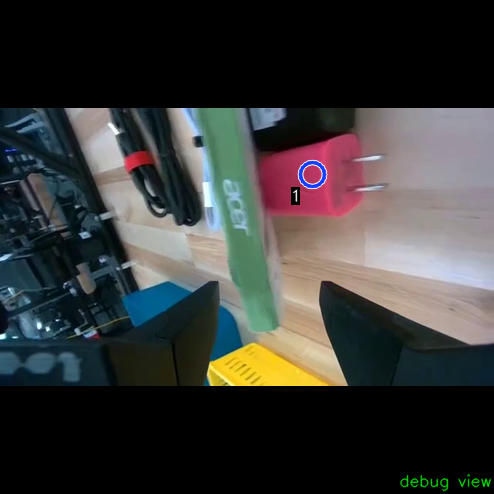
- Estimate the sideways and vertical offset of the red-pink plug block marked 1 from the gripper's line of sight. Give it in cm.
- Right by 1.7 centimetres; up by 4.9 centimetres.
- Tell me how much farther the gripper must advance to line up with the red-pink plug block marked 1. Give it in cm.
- About 1.4 centimetres.
